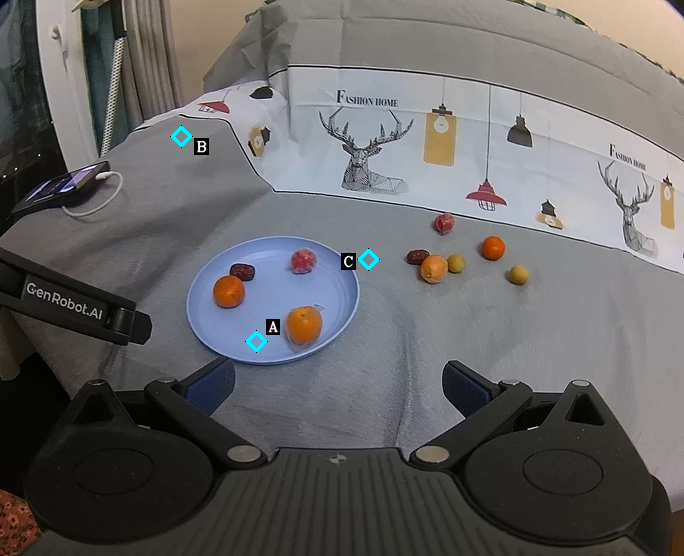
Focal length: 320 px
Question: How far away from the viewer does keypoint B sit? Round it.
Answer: Maybe 40 centimeters.

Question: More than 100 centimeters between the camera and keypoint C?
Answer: nope

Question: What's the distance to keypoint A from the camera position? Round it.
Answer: Looks like 33 centimeters.

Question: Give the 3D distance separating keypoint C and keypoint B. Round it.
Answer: Looks like 34 centimeters.

